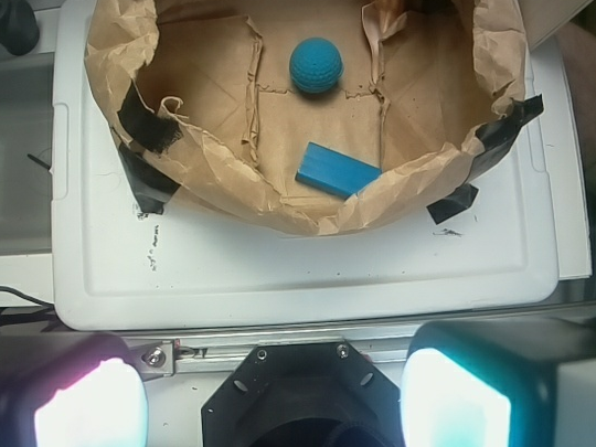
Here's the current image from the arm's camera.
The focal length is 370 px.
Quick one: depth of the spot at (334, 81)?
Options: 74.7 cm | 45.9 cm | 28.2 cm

28.2 cm

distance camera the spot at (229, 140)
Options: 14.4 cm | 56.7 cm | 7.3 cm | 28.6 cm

28.6 cm

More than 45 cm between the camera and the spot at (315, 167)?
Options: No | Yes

No

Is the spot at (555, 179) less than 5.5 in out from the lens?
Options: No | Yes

No

